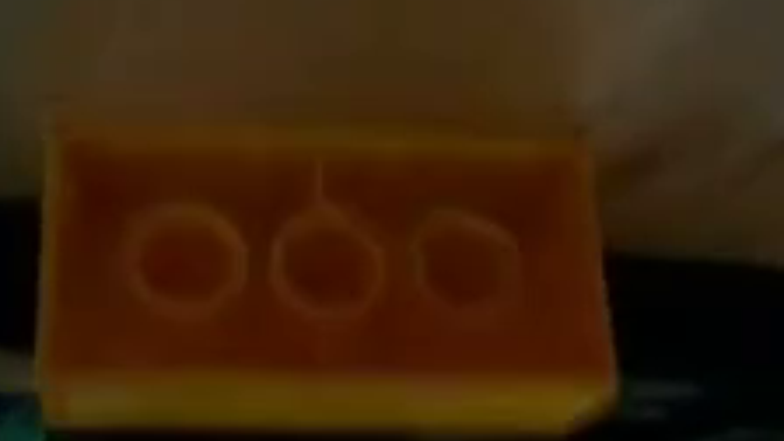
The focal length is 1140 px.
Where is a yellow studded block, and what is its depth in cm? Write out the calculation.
Location: (320, 278)
Edges: (41, 273), (604, 286)
Apparent size = sqrt((604 - 41)^2 + (286 - 273)^2) = 563 px
Actual size ≈ 6.2 cm
Distance = focal length * actual size / apparent size = 1140 * 6.2 / 563 = 12.6 cm
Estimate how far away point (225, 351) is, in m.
0.119
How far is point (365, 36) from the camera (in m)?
0.116
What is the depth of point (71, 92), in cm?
12.5
